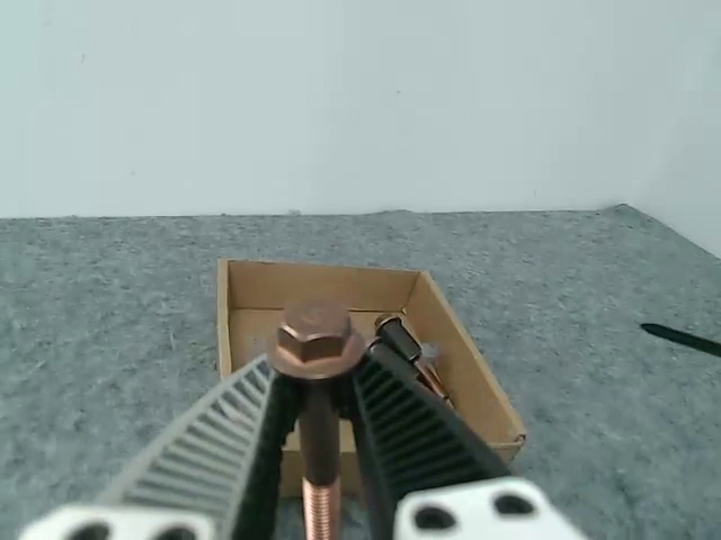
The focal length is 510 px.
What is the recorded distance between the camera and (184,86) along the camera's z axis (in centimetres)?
47.7

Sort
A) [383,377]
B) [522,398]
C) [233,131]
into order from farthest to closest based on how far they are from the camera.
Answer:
[233,131] → [522,398] → [383,377]

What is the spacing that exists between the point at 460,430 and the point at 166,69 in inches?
18.60

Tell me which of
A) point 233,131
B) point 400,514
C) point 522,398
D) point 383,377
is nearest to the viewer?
point 400,514

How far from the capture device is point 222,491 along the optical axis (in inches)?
3.07

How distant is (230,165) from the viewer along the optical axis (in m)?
0.54

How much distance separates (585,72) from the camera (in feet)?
2.09

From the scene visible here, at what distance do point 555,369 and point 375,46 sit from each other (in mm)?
361

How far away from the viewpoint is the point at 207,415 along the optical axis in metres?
0.10

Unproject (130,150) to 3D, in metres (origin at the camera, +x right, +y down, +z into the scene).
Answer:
(-0.222, -0.119, 0.492)

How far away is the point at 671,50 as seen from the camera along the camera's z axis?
67.0 centimetres

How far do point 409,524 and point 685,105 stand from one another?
85.9 centimetres

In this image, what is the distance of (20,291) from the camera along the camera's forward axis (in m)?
0.41

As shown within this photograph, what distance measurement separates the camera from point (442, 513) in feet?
0.23

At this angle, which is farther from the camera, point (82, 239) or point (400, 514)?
point (82, 239)

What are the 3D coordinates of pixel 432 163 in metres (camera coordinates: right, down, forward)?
(0.088, -0.137, 0.632)

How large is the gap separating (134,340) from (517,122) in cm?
50.9

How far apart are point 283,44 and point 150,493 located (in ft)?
1.58

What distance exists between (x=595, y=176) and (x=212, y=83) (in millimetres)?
559

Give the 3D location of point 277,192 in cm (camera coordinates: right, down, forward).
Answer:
(-9.4, -9.2, 57.7)

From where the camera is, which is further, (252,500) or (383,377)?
(383,377)

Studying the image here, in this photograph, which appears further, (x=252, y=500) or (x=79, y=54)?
(x=79, y=54)

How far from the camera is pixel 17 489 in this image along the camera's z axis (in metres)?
0.29
